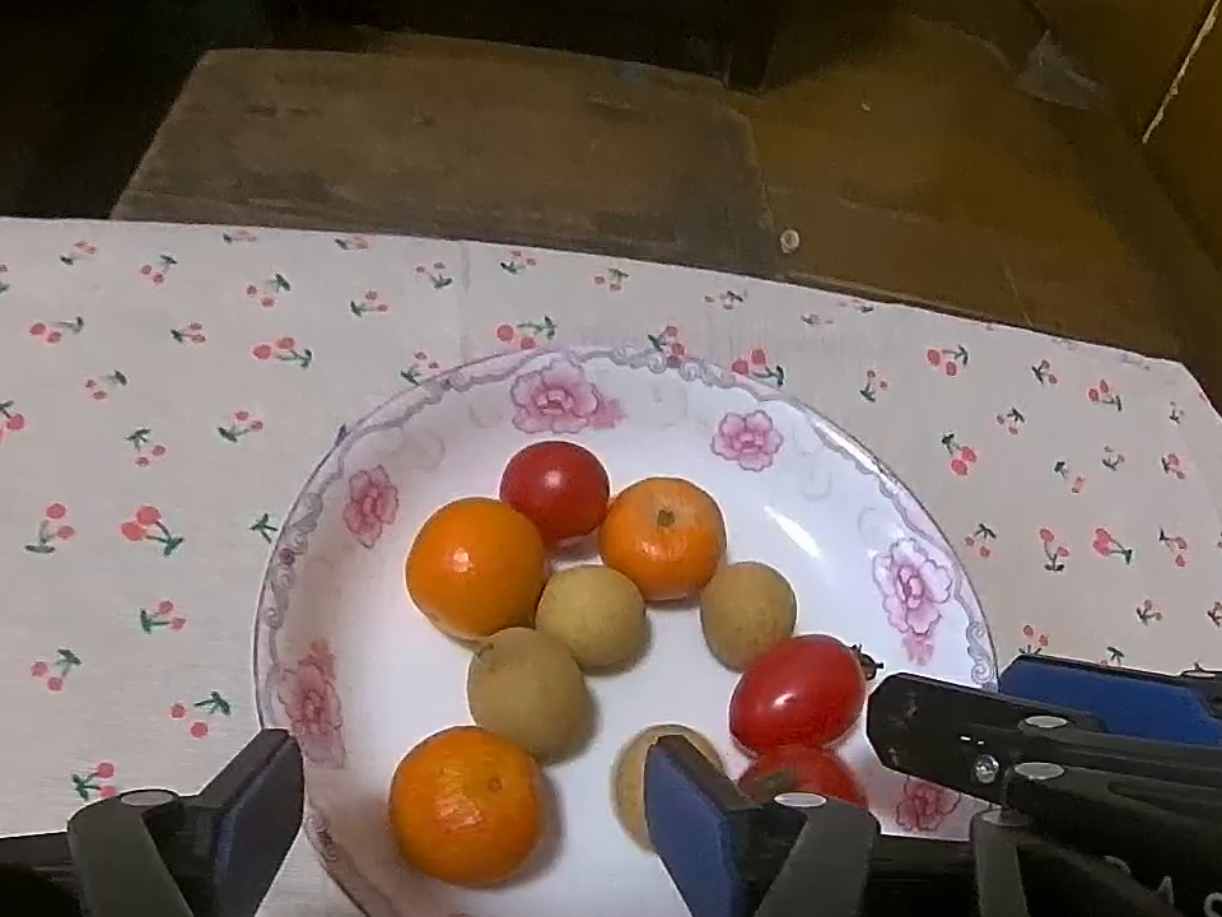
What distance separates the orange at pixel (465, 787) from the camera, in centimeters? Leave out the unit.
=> 19.3
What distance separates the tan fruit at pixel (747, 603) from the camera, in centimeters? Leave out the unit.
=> 23.6
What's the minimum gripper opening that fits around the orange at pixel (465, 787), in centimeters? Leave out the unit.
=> 3.2
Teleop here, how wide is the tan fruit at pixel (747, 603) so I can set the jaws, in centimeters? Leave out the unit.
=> 2.6
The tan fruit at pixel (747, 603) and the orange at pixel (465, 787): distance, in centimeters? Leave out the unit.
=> 9.0
